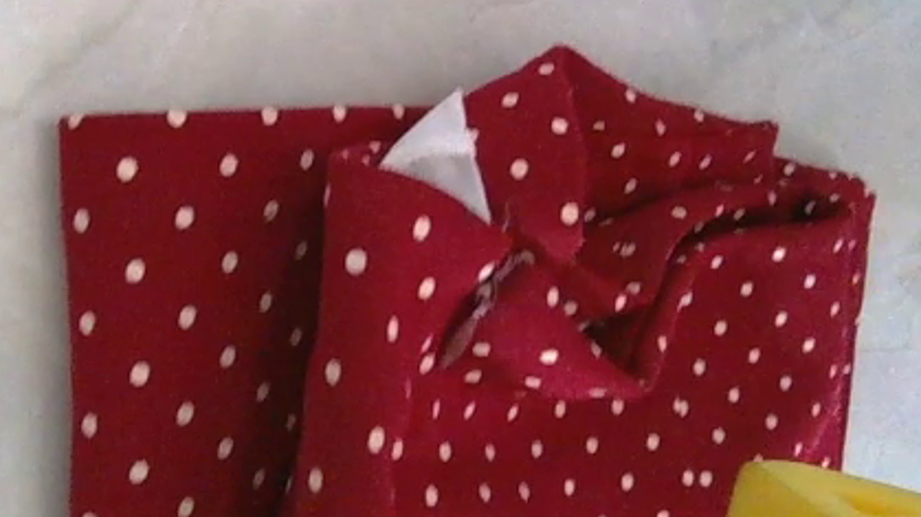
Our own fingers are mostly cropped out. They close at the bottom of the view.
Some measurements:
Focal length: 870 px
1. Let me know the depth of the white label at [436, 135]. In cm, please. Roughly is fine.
16 cm
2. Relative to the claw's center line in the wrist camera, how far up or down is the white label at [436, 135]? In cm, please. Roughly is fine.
1 cm up
